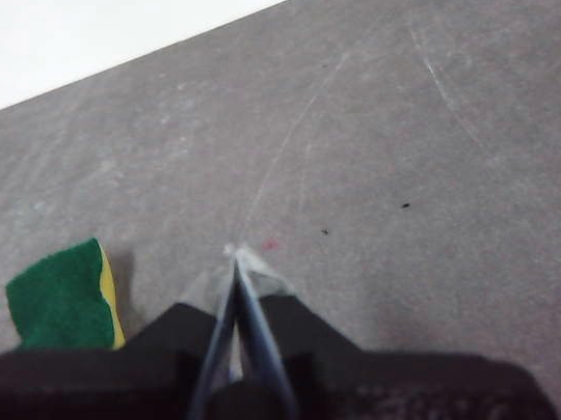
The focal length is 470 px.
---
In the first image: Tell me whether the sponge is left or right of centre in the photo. left
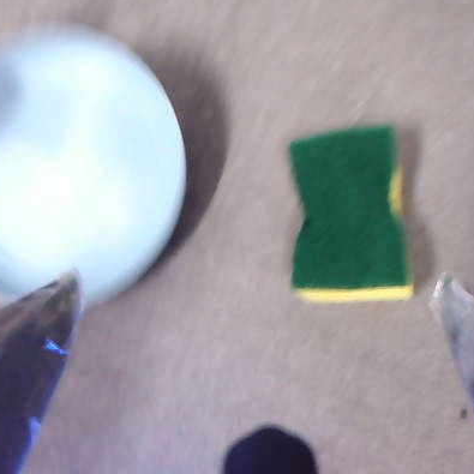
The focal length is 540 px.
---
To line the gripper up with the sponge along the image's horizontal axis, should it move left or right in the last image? right
